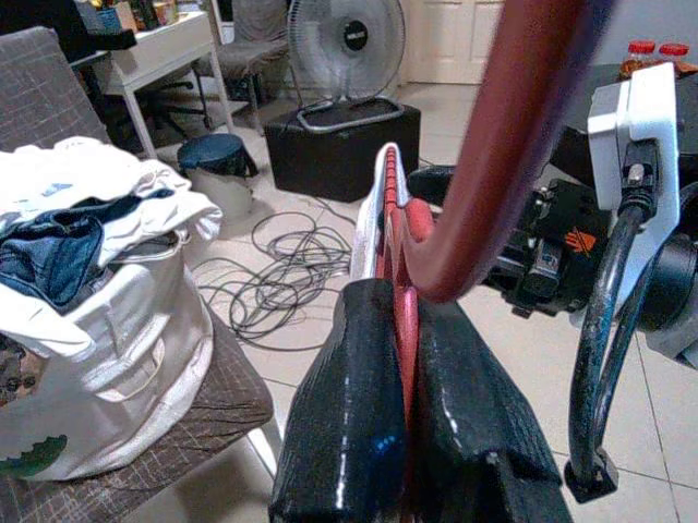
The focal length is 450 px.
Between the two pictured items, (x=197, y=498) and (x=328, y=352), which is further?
(x=197, y=498)

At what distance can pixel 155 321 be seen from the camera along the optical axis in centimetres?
58.4

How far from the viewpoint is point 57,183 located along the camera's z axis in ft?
1.678

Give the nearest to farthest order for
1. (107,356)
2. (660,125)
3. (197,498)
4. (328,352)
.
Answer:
(328,352), (660,125), (107,356), (197,498)

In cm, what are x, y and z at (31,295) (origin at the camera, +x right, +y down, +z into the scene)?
(-31.7, 3.3, 43.7)

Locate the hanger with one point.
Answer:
[513,142]

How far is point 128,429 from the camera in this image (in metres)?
0.589

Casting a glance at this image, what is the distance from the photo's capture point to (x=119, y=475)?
597 mm

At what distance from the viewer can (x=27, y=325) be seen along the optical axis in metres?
0.413

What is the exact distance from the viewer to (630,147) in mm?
144

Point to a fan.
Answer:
(350, 43)

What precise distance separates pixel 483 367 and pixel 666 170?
122 mm

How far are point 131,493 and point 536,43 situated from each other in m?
0.722

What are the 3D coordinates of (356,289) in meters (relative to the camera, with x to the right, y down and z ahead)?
(0.001, 0.005, 0.081)

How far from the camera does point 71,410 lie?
1.712 ft

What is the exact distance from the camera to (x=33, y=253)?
45.5cm

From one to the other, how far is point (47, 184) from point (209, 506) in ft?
2.410

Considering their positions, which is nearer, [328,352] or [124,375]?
[328,352]

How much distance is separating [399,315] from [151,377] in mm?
603
